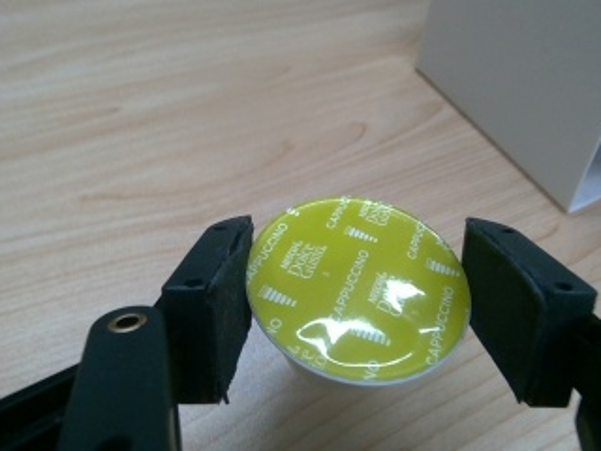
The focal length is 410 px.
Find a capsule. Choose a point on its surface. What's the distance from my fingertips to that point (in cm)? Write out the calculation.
Where the fingertips would meet: at (352, 252), depth ≈ 11.4 cm
Capsule: at (355, 286), depth ≈ 8.7 cm
Ahead = object depth - fingertip depth = 8.7 - 11.4 = -2.7 cm
Right of the fingertips ≈ -0.1 cm
Down from the fingertips ≈ 0.6 cm
Distance = √(ahead² + right² + down²) = √((-2.7)² + (-0.1)² + 0.6²) = 2.8 cm
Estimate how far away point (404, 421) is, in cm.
13.2
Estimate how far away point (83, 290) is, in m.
0.154
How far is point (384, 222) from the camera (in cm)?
9.8
